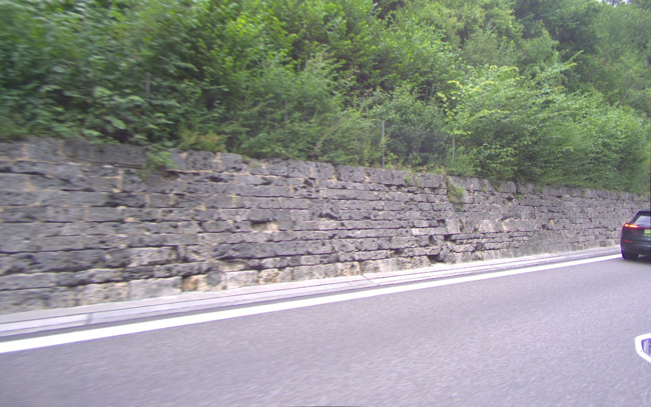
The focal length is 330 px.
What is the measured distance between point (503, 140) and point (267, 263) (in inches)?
341

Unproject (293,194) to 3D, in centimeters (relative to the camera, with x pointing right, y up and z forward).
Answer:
(-67, 21, 650)

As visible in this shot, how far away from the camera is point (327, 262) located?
21.5 ft

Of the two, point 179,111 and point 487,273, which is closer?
point 179,111

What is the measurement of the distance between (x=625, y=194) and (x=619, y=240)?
932cm

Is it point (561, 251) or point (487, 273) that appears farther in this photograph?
point (561, 251)

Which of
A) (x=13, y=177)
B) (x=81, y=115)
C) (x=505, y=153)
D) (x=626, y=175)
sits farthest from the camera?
(x=626, y=175)

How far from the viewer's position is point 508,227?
1012cm

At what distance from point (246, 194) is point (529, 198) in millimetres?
9595

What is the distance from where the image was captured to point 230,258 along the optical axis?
18.5 ft

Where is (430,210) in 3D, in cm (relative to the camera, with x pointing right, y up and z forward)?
(261, -11, 848)

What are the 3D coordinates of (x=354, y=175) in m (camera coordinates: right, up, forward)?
(0.59, 0.65, 7.43)

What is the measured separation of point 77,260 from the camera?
4557 millimetres

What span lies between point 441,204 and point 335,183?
10.7 ft

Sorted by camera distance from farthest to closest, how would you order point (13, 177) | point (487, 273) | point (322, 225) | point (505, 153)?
point (505, 153), point (487, 273), point (322, 225), point (13, 177)

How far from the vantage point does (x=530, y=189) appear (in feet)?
36.8

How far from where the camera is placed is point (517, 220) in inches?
408

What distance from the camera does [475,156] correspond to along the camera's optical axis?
9867mm

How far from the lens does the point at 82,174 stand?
480cm

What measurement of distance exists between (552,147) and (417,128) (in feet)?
17.7

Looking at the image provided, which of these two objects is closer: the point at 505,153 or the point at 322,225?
the point at 322,225

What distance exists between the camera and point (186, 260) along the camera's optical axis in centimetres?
527

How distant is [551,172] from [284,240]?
11.2 meters
